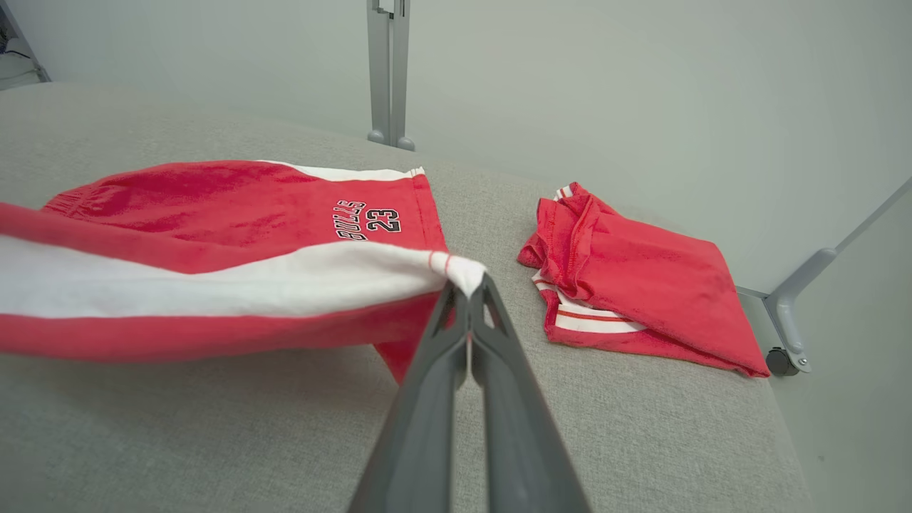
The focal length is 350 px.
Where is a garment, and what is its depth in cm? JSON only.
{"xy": [635, 283], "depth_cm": 30.3}
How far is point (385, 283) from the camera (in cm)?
11.0
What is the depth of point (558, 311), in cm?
27.8
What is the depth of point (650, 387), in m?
0.272
